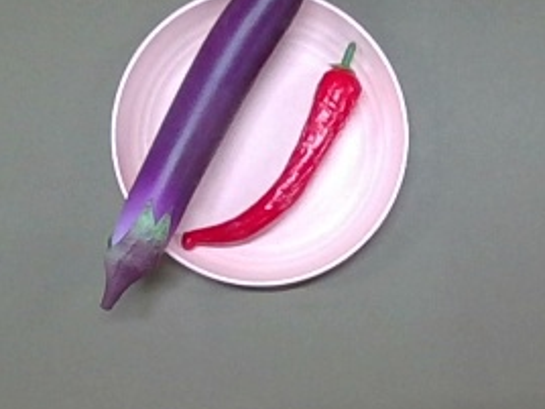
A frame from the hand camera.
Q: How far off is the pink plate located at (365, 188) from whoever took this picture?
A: 54.3 centimeters.
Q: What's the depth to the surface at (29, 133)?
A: 57.4 centimeters.
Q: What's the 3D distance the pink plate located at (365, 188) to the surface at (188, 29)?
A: 15.9 centimeters.
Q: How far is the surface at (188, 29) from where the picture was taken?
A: 55.5 centimeters.
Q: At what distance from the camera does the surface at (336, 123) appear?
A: 54.0 centimeters.
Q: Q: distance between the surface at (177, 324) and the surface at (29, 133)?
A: 16.8 centimeters.
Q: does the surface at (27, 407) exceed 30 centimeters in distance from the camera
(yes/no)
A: Yes.
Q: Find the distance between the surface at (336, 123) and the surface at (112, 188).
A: 16.2 centimeters.
